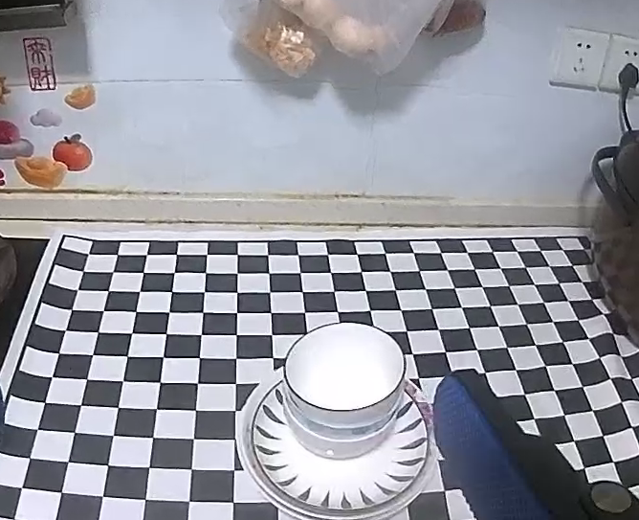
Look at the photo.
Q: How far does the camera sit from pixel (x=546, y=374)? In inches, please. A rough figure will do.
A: 27 inches
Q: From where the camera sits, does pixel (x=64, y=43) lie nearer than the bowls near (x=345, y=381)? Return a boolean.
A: false
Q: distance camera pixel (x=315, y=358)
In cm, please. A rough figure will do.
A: 53 centimetres
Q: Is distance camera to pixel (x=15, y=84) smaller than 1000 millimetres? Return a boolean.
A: true
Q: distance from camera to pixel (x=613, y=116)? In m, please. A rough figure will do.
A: 0.80 metres
